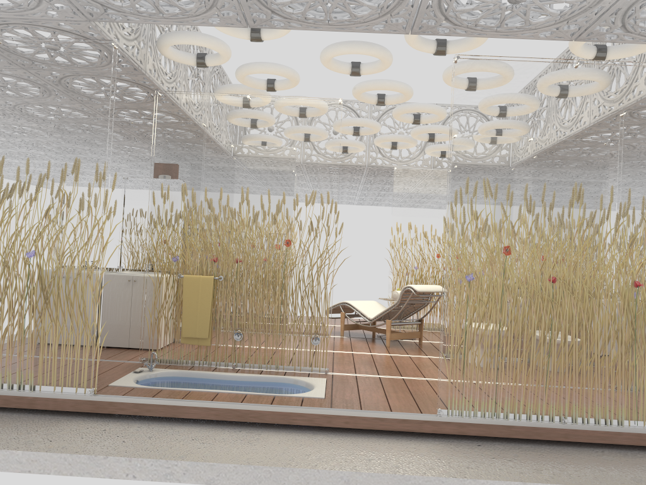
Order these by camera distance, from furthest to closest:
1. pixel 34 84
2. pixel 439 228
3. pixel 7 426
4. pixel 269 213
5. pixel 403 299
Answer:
pixel 439 228 > pixel 403 299 > pixel 269 213 > pixel 34 84 > pixel 7 426

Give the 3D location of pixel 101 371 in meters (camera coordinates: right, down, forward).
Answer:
(-1.93, 1.12, 4.87)

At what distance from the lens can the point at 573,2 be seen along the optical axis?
3.56 metres

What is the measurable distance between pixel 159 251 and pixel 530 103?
3486mm

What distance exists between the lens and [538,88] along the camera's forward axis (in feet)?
13.2

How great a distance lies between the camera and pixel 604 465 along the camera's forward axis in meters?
3.64

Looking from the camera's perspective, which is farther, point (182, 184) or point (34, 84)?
point (182, 184)

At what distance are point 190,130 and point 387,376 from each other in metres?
3.00

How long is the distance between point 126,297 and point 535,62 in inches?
179

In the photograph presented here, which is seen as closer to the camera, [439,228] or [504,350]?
[504,350]

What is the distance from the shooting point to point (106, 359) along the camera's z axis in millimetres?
5397

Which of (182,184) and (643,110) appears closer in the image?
(643,110)

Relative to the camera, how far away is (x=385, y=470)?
3.36m

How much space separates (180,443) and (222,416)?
1.47 feet

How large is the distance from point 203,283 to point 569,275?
3.13 m

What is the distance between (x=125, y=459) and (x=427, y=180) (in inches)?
266

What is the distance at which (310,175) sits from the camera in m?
5.31

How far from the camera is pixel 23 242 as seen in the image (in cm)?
409

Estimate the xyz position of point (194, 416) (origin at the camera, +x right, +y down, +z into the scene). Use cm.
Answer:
(-93, 126, 404)

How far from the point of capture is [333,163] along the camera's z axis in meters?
5.31

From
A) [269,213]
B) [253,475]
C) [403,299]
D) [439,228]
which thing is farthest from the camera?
[439,228]

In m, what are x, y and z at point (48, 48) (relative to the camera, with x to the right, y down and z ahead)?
(-2.03, -1.43, 4.13)

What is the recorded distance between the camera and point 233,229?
531cm
